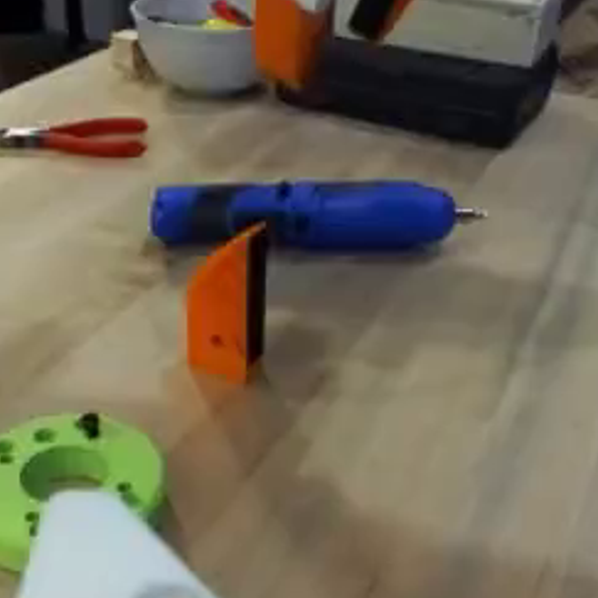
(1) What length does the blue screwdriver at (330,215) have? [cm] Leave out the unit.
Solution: 24.1
